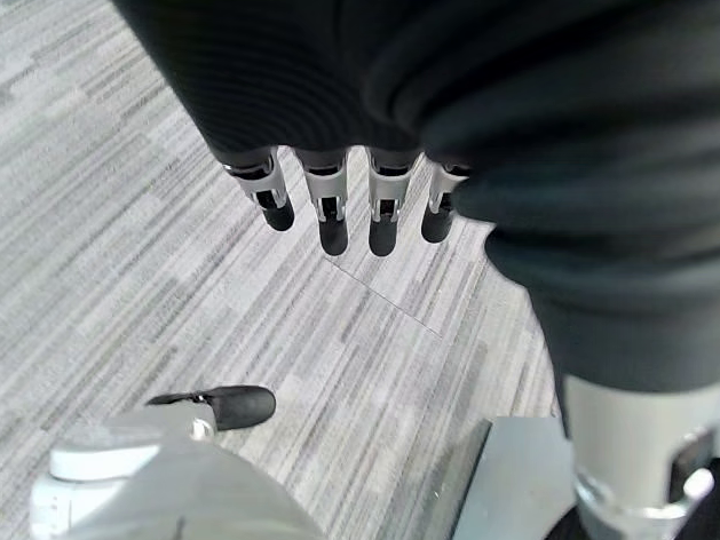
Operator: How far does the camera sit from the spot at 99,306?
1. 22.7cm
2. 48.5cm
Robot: 2. 48.5cm
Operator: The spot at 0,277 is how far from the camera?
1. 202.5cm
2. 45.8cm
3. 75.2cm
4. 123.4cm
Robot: 2. 45.8cm
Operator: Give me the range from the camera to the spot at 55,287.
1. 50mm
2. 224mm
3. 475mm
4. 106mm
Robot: 3. 475mm
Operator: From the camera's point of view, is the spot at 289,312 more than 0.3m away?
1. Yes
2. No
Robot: 1. Yes
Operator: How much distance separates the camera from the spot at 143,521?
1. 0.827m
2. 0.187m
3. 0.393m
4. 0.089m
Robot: 2. 0.187m
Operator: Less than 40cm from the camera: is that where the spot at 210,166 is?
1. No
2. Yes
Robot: 1. No
